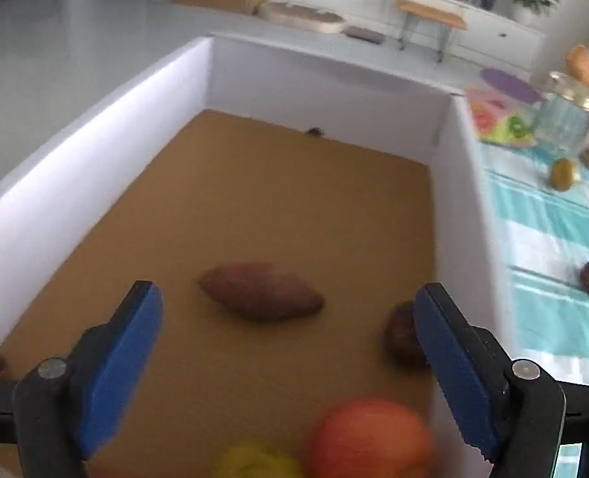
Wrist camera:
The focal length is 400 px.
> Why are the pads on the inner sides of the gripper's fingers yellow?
They are blue, not yellow.
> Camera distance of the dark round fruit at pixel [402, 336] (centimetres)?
25.3 centimetres
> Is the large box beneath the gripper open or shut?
The large box is open at the top.
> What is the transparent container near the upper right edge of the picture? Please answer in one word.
Jar
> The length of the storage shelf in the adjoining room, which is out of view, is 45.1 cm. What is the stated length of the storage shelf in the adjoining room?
The stated length of the storage shelf is 45.1 cm.
